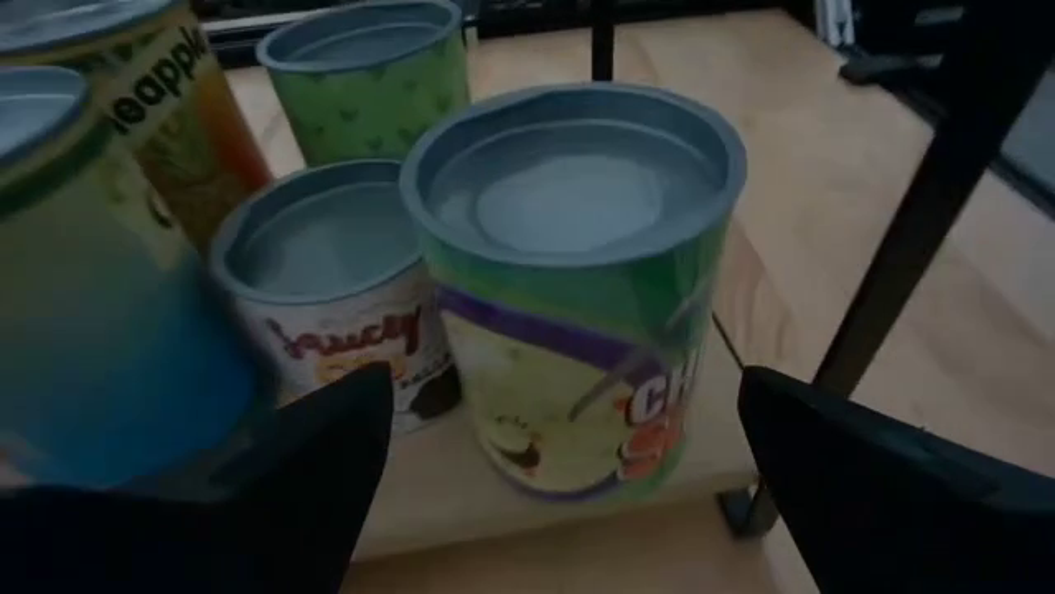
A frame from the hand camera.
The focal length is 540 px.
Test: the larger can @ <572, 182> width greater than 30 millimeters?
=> Yep
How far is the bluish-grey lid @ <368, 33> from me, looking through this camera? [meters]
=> 0.181 meters
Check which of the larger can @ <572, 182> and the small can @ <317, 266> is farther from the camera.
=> The small can
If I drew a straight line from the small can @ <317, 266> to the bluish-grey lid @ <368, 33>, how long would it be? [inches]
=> 3.6 inches
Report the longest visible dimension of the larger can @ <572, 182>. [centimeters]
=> 10.3 centimeters
